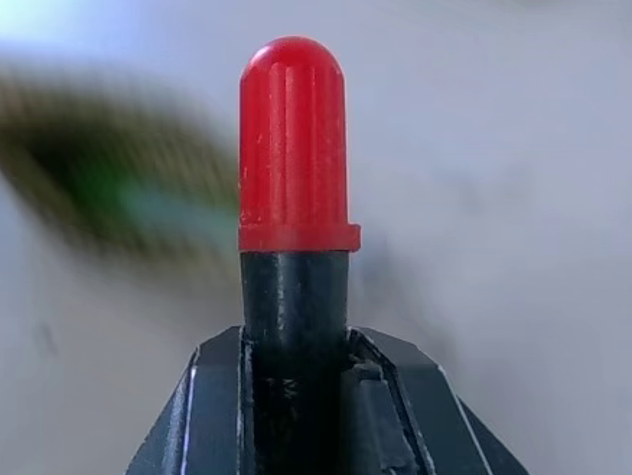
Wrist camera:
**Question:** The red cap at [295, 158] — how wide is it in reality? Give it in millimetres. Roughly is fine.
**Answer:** 17

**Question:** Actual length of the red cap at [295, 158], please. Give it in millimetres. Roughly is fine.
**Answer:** 34

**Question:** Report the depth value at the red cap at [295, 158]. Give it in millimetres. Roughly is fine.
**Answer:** 85

